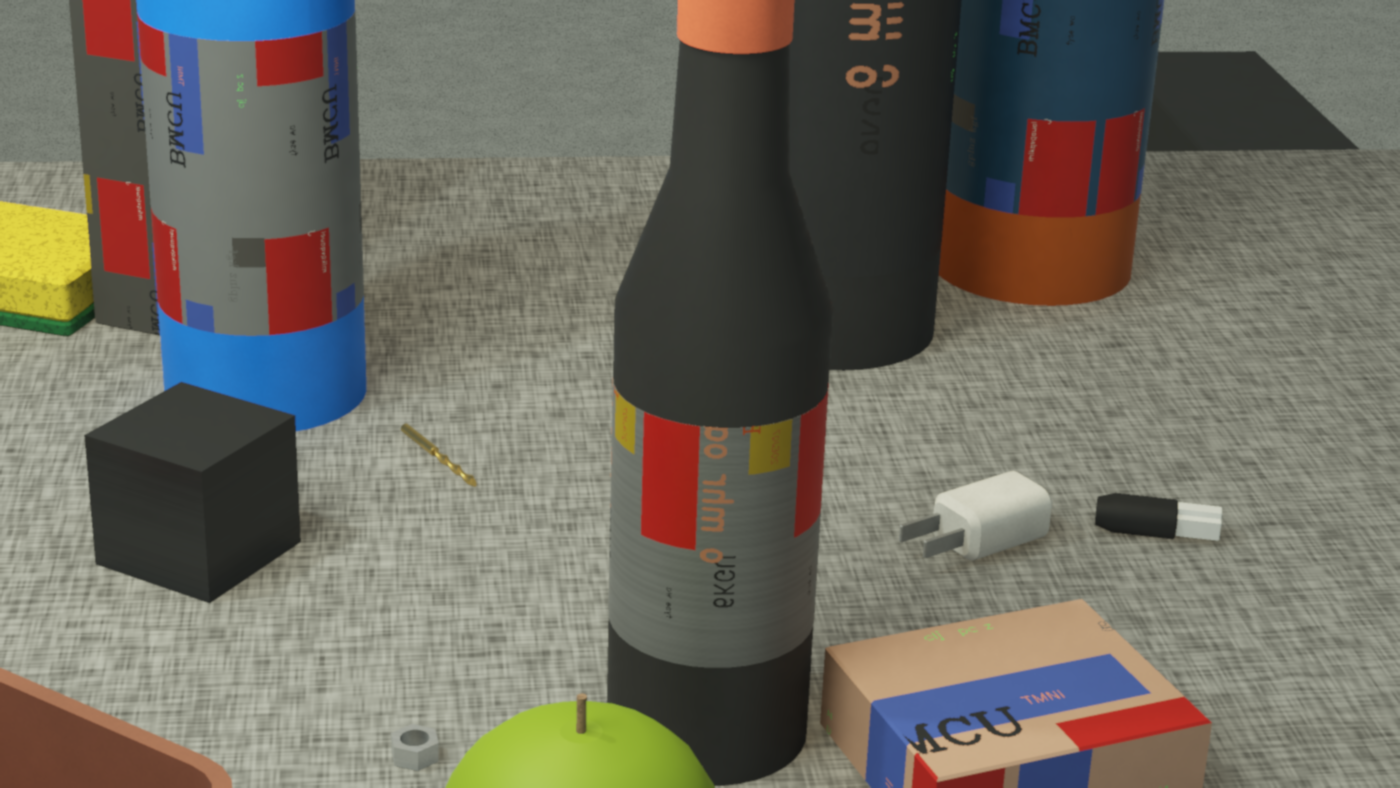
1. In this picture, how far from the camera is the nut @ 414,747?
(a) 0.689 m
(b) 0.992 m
(a) 0.689 m
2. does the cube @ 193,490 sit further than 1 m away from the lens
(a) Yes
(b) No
(b) No
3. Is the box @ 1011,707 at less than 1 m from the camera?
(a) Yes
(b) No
(a) Yes
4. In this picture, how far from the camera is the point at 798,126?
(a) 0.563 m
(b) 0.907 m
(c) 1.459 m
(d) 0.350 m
(b) 0.907 m
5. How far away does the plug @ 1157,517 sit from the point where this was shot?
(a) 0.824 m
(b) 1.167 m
(a) 0.824 m
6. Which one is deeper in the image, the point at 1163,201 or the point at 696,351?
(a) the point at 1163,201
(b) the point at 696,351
(a) the point at 1163,201
